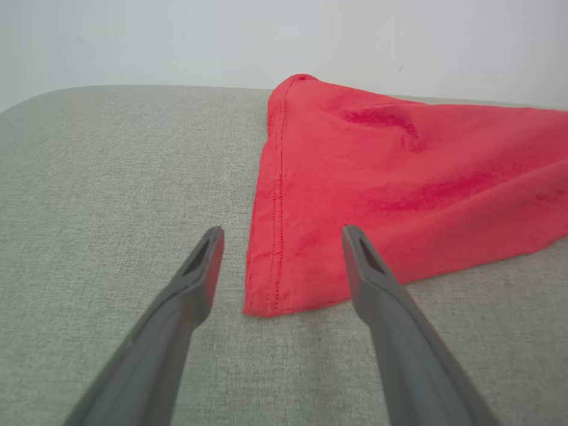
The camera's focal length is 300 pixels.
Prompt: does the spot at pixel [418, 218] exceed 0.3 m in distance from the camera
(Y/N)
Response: N

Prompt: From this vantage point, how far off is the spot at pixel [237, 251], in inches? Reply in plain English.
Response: Relative to the camera, the spot at pixel [237, 251] sits at a depth of 6.9 in.

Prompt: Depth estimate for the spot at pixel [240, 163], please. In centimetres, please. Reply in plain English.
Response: The estimated depth of the spot at pixel [240, 163] from the camera is 23.6 cm.

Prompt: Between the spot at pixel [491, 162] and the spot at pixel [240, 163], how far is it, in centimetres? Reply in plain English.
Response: From the spot at pixel [240, 163] to the spot at pixel [491, 162] it is 19.5 cm.

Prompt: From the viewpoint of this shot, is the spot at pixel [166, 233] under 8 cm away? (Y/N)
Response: N

